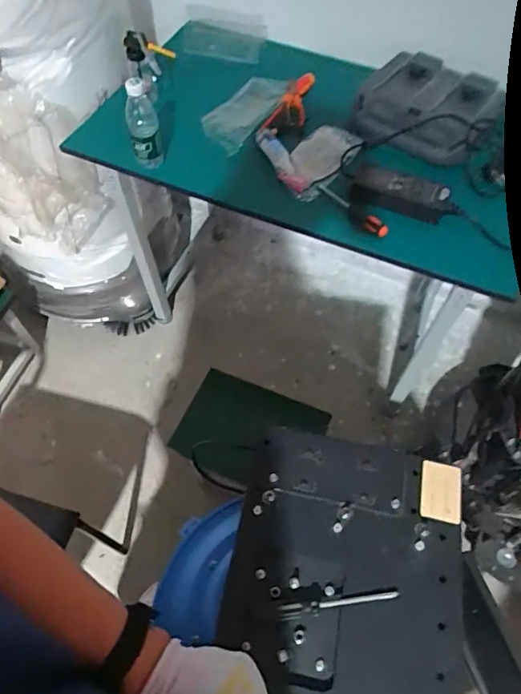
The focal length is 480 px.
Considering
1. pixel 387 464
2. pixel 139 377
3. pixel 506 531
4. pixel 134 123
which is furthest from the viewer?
pixel 139 377

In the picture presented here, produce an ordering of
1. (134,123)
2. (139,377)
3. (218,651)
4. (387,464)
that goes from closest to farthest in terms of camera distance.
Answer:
(218,651), (387,464), (134,123), (139,377)

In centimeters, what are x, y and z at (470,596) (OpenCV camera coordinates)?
(32.6, 38.7, 75.0)

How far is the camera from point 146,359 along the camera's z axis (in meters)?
1.675

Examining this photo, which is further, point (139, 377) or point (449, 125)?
point (139, 377)

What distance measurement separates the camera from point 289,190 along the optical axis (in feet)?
3.292

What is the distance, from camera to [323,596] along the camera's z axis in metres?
0.465

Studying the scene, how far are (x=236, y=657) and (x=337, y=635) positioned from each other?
9.8cm

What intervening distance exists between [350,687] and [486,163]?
3.244 ft

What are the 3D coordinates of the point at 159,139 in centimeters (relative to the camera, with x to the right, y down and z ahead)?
(-21.5, -44.4, 103.8)

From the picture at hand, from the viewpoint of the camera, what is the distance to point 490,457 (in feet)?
4.031

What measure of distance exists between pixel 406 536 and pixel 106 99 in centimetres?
116.6

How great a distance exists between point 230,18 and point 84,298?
921mm

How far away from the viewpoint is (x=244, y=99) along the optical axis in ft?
3.912

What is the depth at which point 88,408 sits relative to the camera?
155.5cm

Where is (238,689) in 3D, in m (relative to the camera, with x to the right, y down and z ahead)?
(-0.017, 0.267, 0.378)

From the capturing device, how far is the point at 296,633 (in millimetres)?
448

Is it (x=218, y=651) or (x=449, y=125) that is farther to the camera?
(x=449, y=125)

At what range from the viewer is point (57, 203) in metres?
1.273

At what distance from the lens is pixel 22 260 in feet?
4.783

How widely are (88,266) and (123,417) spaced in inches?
19.01

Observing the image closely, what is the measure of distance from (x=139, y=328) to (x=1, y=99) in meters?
0.788

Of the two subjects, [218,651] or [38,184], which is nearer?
[218,651]
